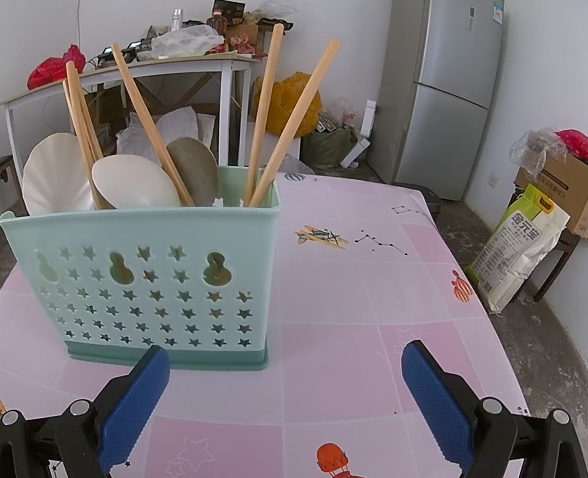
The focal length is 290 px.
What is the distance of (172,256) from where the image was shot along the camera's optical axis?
0.146 m

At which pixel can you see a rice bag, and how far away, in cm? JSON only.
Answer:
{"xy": [516, 243], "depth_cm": 89.4}

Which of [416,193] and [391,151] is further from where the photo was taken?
[391,151]

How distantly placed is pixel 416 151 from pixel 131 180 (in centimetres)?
180.0

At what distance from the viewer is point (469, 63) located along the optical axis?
1291 millimetres

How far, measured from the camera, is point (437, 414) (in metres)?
0.067

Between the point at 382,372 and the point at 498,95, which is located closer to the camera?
the point at 382,372

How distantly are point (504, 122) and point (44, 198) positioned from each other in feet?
6.957

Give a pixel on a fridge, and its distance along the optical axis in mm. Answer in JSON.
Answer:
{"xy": [446, 79], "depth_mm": 1366}

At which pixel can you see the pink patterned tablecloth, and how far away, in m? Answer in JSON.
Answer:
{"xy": [333, 309], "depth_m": 0.279}

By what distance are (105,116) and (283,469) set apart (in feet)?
6.828

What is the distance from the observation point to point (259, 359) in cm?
21.2

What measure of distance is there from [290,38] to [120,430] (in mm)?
2231

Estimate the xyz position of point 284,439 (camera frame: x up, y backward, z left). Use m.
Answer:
(-0.139, -0.167, 0.005)

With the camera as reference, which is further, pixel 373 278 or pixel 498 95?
pixel 498 95

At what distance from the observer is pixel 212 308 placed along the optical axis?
172mm

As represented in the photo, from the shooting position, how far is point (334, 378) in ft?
0.703

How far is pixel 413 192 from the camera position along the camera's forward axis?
0.586 meters

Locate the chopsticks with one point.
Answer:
[298, 115]

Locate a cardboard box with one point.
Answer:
(568, 191)

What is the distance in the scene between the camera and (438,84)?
1.389 metres

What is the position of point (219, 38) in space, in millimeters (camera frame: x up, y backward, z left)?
(718, -817, 251)
